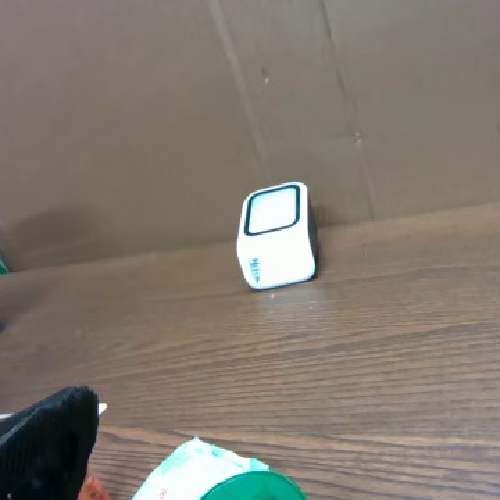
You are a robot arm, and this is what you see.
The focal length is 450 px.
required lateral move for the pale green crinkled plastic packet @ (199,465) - left
